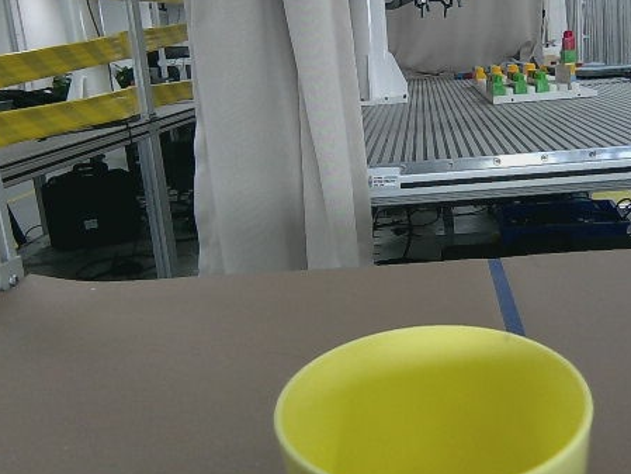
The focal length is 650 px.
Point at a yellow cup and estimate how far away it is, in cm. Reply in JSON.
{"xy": [430, 412], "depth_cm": 20.0}
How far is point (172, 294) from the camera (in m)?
0.49
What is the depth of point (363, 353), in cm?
19.3
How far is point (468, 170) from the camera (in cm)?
109.4
